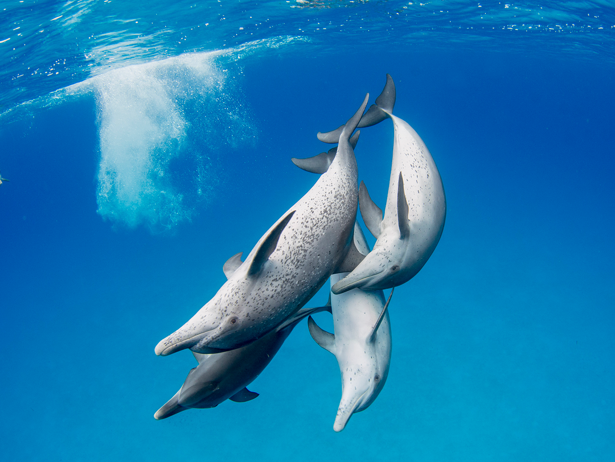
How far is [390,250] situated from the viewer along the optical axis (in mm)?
3276

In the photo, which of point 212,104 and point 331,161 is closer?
point 331,161

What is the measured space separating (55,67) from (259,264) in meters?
19.4

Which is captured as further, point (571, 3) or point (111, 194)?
point (111, 194)

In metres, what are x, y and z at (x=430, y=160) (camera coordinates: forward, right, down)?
(4.21, 1.41, -0.80)

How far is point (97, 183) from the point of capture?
32.4 meters

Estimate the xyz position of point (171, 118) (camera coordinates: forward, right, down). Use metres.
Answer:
(33.33, -12.16, -10.03)

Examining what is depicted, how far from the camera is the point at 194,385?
3.01 m

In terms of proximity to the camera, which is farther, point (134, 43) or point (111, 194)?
point (111, 194)

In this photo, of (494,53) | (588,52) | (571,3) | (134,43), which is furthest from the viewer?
(494,53)

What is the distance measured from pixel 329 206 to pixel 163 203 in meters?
29.9

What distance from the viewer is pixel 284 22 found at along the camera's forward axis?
52.8 feet

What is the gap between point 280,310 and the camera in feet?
8.60

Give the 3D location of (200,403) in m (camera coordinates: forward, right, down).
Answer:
(3.13, -0.90, 1.45)

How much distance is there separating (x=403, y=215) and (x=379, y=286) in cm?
67

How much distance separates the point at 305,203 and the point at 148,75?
73.4ft

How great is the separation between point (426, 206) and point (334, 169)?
1.00 meters

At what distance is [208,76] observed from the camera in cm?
2782

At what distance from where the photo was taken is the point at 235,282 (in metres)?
2.77

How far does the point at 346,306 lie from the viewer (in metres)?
3.88

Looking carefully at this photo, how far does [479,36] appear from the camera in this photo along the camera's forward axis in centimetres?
1967

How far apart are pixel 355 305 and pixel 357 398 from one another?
0.91 meters

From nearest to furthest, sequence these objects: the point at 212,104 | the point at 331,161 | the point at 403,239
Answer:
the point at 403,239 < the point at 331,161 < the point at 212,104
